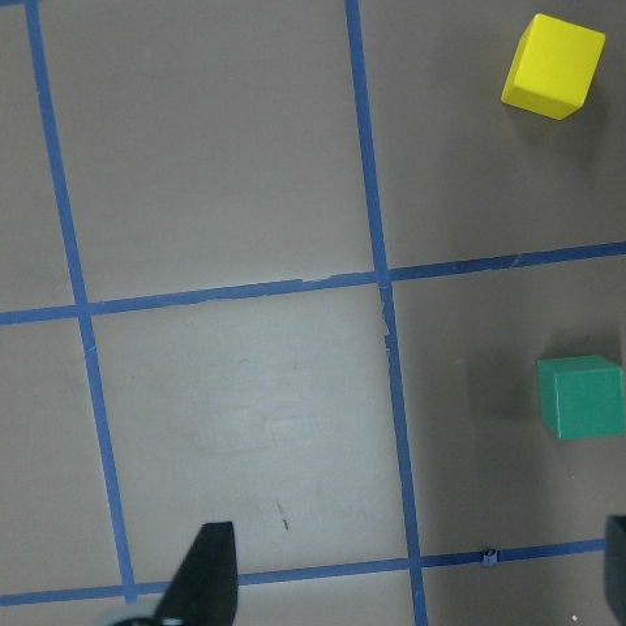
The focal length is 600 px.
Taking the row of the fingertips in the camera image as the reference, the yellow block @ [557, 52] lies above it.
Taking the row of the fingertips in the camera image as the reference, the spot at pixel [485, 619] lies below it.
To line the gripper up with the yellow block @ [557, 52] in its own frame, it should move 11.0 cm to the right and 20.2 cm up.
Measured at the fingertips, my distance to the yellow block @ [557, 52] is 35.1 cm.
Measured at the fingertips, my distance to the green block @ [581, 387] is 29.6 cm.
